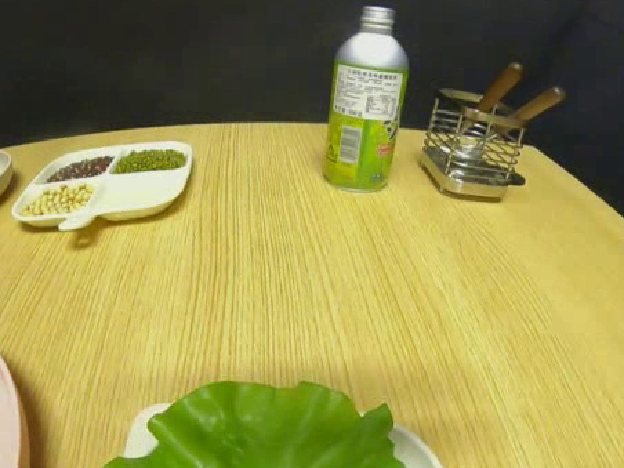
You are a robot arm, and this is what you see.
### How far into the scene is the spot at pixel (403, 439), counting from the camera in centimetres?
16.0 cm

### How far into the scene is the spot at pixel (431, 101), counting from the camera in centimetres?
66.0 cm

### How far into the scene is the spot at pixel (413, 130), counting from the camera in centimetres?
68.1 cm

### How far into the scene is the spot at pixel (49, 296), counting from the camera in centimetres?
25.1 cm

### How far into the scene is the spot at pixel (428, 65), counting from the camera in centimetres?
62.6 cm

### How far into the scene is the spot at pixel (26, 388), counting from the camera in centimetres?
18.3 cm

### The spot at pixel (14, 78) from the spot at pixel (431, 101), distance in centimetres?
65.4 cm

